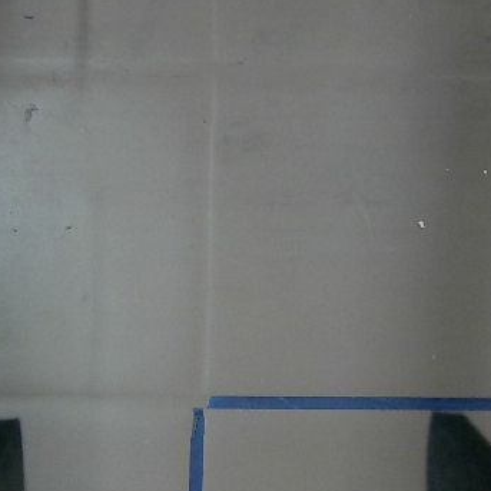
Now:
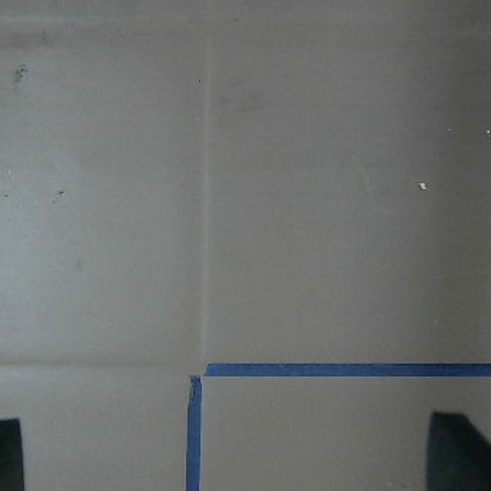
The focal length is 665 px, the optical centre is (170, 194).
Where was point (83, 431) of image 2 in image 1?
[87, 462]
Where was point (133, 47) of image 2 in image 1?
[141, 88]
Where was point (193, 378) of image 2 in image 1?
[197, 411]
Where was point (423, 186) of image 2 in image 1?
[421, 225]
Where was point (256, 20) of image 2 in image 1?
[261, 63]
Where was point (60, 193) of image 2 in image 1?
[68, 229]
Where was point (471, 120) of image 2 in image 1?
[469, 161]
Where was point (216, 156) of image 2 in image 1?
[221, 194]
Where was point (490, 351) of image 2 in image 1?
[488, 385]
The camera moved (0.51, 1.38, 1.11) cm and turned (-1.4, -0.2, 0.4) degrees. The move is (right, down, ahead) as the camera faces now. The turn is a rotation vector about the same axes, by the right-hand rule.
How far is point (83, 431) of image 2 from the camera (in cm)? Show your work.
Same point in image 1: (87, 462)
Lens distortion: small
Without the rotation = (87, 462) rotated by (1.4, 0.2, -0.4) degrees = (92, 444)
Parallax in y = 444 − 431 = 13 px
Pixels from centre = 444 − 194 = 250 px
Depth = (focal length × move down − pixels from centre × move ahead) ÷ parallax = (665 × 1.38 − 250 × 1.11) ÷ 13 = (917.7 − 277.5) ÷ 13 = 640.2 ÷ 13 = 49.2 cm
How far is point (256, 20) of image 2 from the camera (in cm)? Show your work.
Same point in image 1: (261, 63)
Lens distortion: small
Without the rotation = (261, 63) rotated by (1.4, 0.2, -0.4) degrees = (263, 45)
Parallax in y = 45 − 20 = 25 px
Pixels from centre = 45 − 194 = -149 px
Depth = (focal length × move down − pixels from centre × move ahead) ÷ parallax = (665 × 1.38 − (-149) × 1.11) ÷ 25 = (917.7 − (-165.39)) ÷ 25 = 1083.09 ÷ 25 = 43.3 cm
